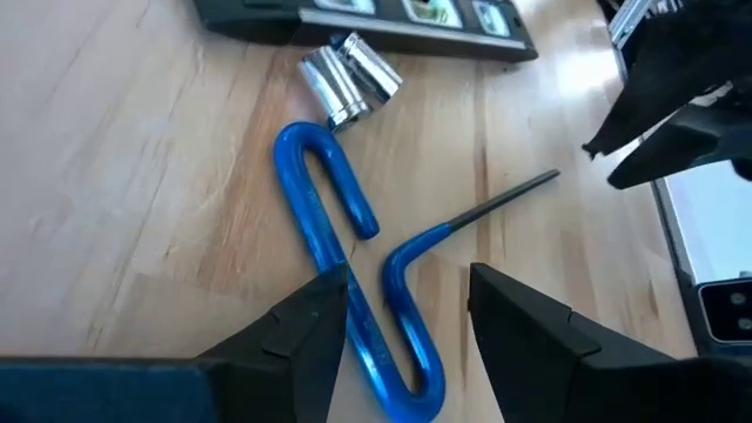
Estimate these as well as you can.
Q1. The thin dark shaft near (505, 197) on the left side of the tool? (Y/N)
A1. N

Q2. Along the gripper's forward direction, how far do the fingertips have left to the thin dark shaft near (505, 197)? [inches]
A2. Roughly 4 inches ahead of the tips.

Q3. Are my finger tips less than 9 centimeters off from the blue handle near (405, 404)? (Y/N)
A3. Y

